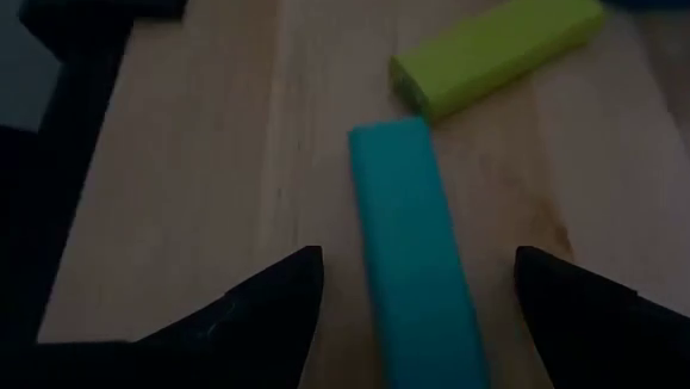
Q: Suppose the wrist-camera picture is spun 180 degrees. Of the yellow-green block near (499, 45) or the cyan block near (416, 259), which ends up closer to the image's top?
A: the cyan block
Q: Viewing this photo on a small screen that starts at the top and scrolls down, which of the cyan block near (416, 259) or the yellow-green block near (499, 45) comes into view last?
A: the cyan block
